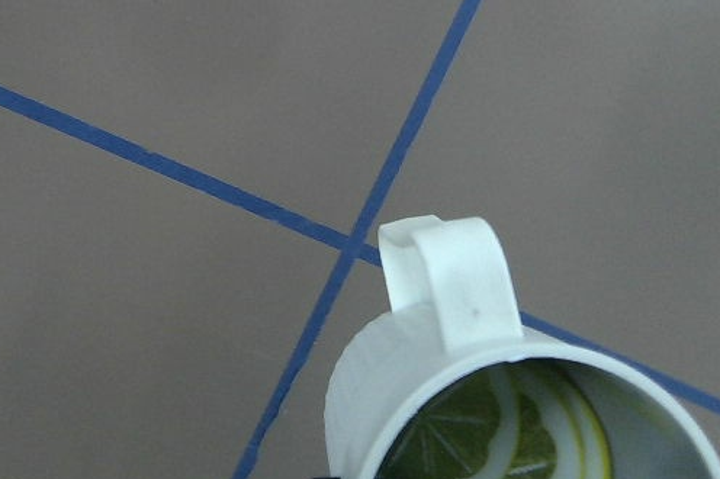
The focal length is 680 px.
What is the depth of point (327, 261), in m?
0.402
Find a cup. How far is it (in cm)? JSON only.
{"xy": [452, 325], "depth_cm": 15.7}
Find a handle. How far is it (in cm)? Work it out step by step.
Pixel: (449, 266)
Opposite edges: (434, 217), (462, 346)
Size in pixels = √((462 − 434)² + (346 − 217)²) = 132 px
Actual size ≈ 3.2 cm
Depth = focal length × actual size ÷ size in pixels = 680 × 3.2 ÷ 132 = 16.5 cm
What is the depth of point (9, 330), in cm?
38.2
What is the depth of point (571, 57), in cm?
40.7
